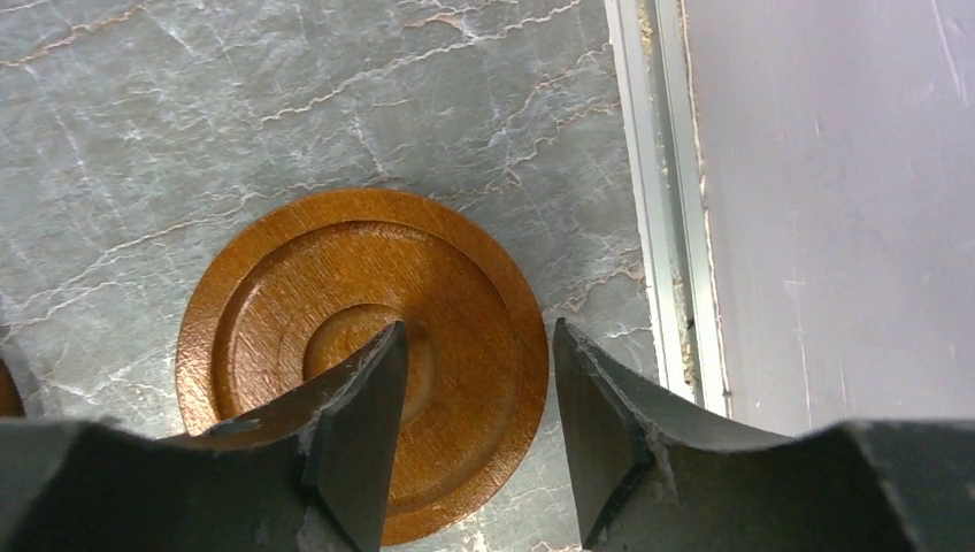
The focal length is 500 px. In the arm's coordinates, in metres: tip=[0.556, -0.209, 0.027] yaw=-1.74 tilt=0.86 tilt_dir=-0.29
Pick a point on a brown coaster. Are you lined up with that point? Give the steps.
Brown coaster: pixel (360, 259)
Where the gripper would land, going straight down: (477, 331)
Error right in the picture ≈ -0.035 m
Error up in the picture ≈ 0.022 m
Picture right, in the arm's axes = (cos(yaw), sin(yaw)) = (cos(-1.74), sin(-1.74)) = (-0.168, -0.986)
Picture up, in the arm's axes = (-sin(yaw), cos(yaw)) = (0.986, -0.168)
Move = error right × picture right + error up × picture up = -0.035 × (-0.168, -0.986) + 0.022 × (0.986, -0.168) = (0.028, 0.031) m
Goal = tip + move = (0.556, -0.209) + (0.028, 0.031) = (0.584, -0.178) m
Length of the move = √(0.028² + 0.031²) = 0.042 m
Lined up (within 0.02 m)? 0.042 ≥ 0.02, so no
